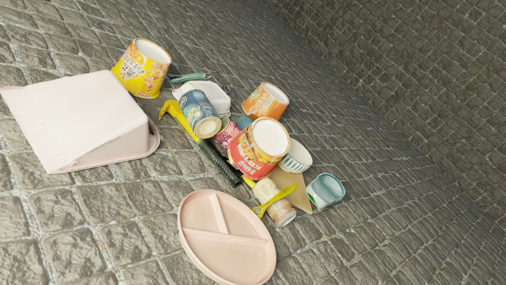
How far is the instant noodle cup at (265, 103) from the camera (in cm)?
129.7
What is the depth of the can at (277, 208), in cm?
89.2
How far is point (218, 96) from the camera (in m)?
1.242
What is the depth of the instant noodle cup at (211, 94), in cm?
109.8
